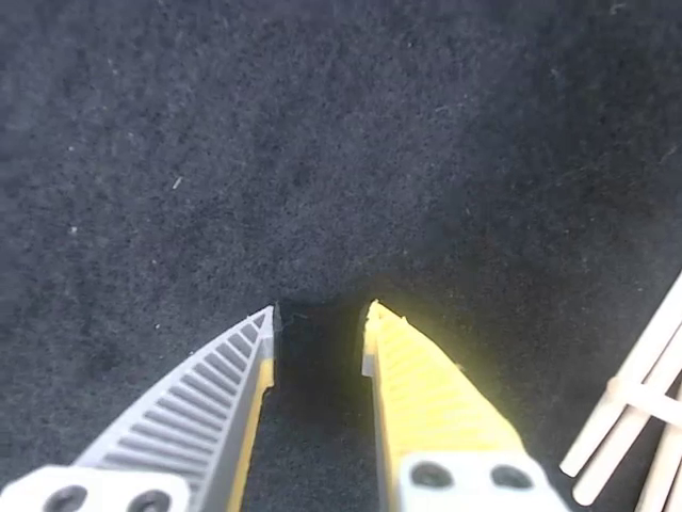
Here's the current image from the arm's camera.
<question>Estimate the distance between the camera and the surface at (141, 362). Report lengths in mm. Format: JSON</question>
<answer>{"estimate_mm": 124}</answer>
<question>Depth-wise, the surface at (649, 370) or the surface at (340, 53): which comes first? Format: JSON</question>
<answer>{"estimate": "surface at (340, 53)"}</answer>
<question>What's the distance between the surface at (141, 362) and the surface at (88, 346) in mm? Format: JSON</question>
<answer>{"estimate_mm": 13}</answer>
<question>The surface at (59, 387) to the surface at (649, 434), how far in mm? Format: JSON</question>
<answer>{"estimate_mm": 161}</answer>
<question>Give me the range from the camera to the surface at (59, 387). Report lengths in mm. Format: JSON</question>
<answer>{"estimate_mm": 126}</answer>
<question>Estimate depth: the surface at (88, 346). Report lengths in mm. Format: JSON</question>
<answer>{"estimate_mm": 123}</answer>
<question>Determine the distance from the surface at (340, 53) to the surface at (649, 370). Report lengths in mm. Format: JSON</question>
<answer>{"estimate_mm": 114}</answer>
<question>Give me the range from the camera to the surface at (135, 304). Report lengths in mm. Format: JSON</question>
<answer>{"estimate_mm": 120}</answer>
